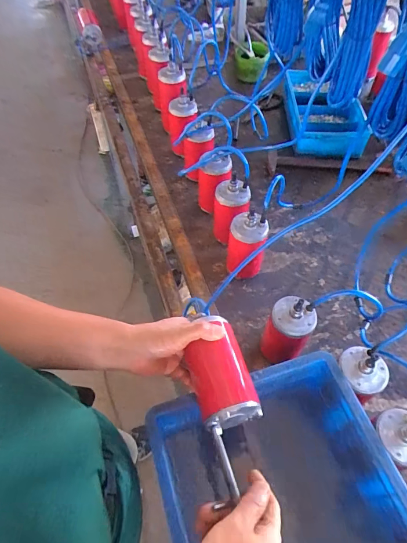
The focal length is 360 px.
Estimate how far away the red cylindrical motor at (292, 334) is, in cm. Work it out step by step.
Opposite edges: (302, 298), (269, 364)
Actual size ≈ 13.1 cm
Apparent size = sqrt((302 - 269)^2 + (364 - 298)^2) = 74 px
Distance = focal length * actual size / apparent size = 360 * 13.1 / 74 = 63.7 cm
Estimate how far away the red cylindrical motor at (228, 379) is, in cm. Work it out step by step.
Opposite edges: (203, 317), (238, 424)
Actual size ≈ 15.8 cm
Apparent size = sqrt((238 - 203)^2 + (424 - 317)^2) = 113 px
Distance = focal length * actual size / apparent size = 360 * 15.8 / 113 = 50.3 cm
